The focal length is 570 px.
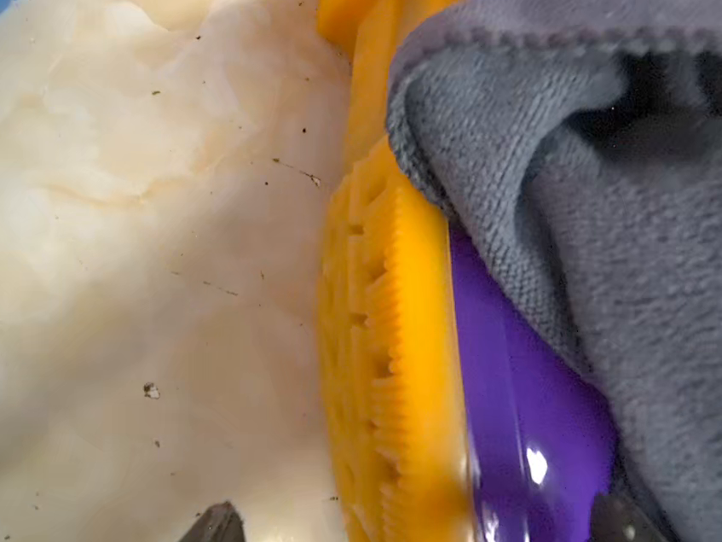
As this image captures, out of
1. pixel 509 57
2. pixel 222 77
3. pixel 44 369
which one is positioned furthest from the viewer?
pixel 222 77

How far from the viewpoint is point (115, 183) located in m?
0.17

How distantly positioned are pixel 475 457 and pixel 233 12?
0.482 feet

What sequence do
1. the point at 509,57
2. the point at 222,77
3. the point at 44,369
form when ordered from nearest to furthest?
1. the point at 509,57
2. the point at 44,369
3. the point at 222,77

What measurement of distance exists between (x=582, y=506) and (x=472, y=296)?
0.138ft

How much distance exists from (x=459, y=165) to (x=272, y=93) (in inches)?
3.84

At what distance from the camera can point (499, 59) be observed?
0.10 metres

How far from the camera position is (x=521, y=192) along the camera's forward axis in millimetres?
109

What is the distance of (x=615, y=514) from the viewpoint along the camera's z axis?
93mm

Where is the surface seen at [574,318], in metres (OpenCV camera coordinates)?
(0.042, 0.008, 0.110)

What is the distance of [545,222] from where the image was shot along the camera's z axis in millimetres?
110

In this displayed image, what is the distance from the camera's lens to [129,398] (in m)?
0.16

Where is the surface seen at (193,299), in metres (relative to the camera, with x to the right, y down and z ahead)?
(-0.047, 0.007, 0.171)

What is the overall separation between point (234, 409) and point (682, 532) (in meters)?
0.12

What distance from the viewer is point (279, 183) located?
0.18 metres

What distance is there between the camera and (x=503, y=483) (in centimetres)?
10.6

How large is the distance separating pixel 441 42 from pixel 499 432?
0.07 m

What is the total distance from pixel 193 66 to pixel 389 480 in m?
0.13

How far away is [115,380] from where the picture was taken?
16.2 centimetres

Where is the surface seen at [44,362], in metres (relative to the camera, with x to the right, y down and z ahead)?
(-0.080, 0.021, 0.157)

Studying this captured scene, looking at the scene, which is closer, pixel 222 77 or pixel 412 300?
pixel 412 300
